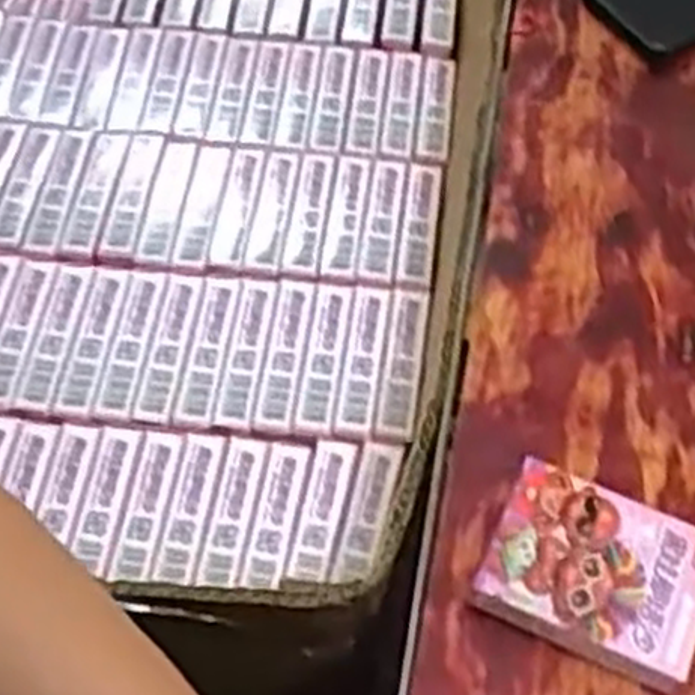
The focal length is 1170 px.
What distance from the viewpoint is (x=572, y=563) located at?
0.498 meters

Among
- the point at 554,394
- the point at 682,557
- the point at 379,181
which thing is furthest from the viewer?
the point at 379,181

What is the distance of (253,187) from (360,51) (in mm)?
123

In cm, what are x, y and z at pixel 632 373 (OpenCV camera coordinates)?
(13.9, 1.3, 56.7)

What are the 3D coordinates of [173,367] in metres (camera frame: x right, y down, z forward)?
(-0.092, 0.010, 0.628)

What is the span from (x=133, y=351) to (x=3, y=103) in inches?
8.66

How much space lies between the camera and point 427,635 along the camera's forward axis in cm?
51.3

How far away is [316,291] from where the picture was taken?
0.654m

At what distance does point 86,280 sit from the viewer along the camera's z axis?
0.658m

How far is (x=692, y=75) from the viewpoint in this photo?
2.145 feet

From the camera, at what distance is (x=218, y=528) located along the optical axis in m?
0.587

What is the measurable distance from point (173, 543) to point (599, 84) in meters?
0.343

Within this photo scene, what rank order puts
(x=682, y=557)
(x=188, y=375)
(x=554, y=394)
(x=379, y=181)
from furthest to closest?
(x=379, y=181) > (x=188, y=375) > (x=554, y=394) > (x=682, y=557)

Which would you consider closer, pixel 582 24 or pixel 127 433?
pixel 127 433

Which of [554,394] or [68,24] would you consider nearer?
[554,394]

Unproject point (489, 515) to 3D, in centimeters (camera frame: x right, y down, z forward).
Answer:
(6.4, 7.4, 53.0)

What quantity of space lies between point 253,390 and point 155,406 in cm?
5.1

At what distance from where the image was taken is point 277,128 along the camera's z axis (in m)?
0.711

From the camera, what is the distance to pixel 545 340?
57.9 centimetres

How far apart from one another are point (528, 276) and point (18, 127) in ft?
1.094

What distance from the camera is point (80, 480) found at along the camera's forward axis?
60.2 cm

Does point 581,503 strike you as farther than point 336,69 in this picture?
No

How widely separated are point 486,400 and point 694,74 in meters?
0.242
